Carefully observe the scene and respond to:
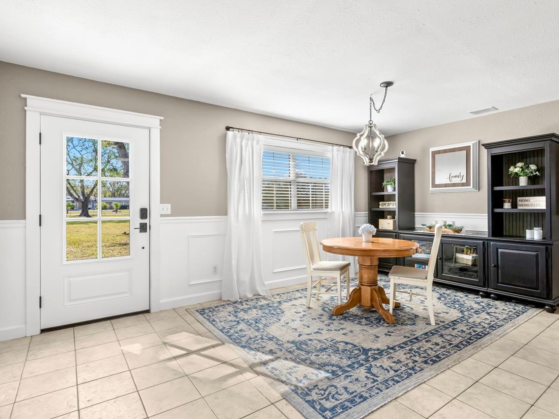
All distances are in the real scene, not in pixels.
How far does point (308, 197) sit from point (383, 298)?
83.6 inches

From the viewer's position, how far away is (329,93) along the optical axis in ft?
12.4

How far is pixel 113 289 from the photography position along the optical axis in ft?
11.8

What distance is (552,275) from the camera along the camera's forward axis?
3546 mm

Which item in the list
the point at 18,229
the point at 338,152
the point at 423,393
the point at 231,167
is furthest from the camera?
the point at 338,152

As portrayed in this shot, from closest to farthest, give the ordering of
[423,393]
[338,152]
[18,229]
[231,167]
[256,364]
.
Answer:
[423,393], [256,364], [18,229], [231,167], [338,152]

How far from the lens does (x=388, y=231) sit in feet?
17.4

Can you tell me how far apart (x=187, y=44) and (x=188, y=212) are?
77.1 inches

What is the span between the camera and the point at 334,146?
17.7ft

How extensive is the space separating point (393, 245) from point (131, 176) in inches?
115

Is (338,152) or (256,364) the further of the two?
(338,152)

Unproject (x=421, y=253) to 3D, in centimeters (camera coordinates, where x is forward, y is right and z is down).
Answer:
(476, 210, 65)

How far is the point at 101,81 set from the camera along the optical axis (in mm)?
3512

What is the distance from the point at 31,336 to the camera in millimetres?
3174

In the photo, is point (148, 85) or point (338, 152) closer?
point (148, 85)

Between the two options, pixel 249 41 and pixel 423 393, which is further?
pixel 249 41

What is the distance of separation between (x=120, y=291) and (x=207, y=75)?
8.03 ft

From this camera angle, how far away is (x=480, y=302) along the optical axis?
385 centimetres

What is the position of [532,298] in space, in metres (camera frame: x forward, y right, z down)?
(3.66, 2.90, 1.02)

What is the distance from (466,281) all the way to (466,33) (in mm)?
3153

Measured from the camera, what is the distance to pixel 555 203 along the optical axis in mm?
3627

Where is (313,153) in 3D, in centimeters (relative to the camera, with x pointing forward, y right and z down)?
(522, 55, -90)

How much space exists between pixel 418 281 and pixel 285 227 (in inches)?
84.1
